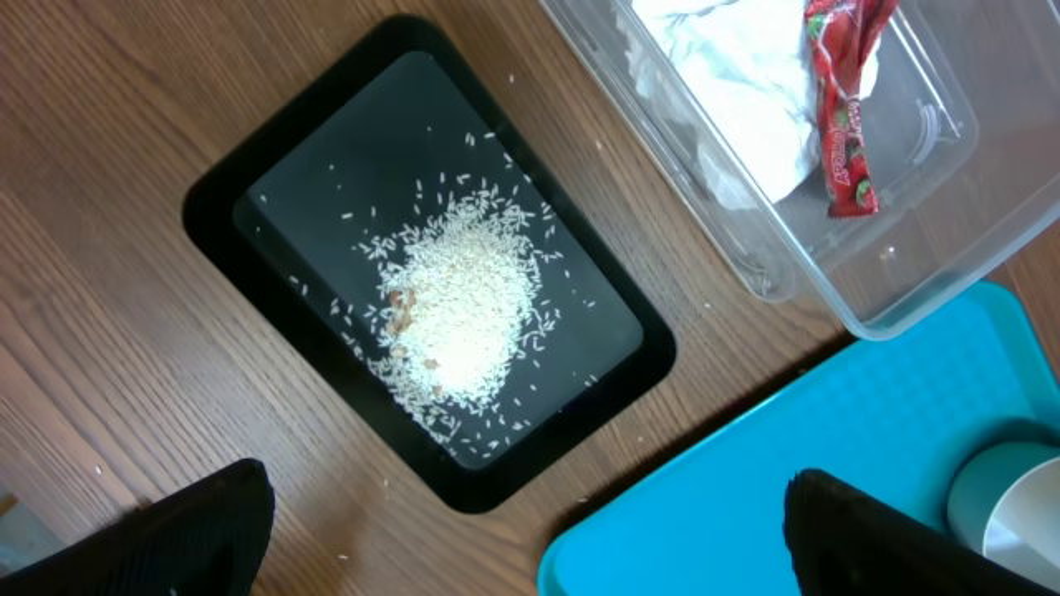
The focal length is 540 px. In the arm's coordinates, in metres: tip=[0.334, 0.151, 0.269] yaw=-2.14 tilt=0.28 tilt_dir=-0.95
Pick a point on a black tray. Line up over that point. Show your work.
Black tray: pixel (370, 133)
Going straight down, the gripper lands at: (487, 272)
Error right in the image ≈ -0.072 m
Error up in the image ≈ 0.089 m
Image right, in the arm's axes = (cos(yaw), sin(yaw)) = (cos(-2.14), sin(-2.14)) = (-0.539, -0.842)
Image up, in the arm's axes = (-sin(yaw), cos(yaw)) = (0.842, -0.539)
Move = error right × image right + error up × image up = -0.072 × (-0.539, -0.842) + 0.089 × (0.842, -0.539) = (0.114, 0.013) m
New position = tip + move = (0.334, 0.151) + (0.114, 0.013) = (0.448, 0.164) m
Length of the move = √(0.114² + 0.013²) = 0.115 m
Already lined up (within 0.02 m)? 0.115 ≥ 0.02, so no
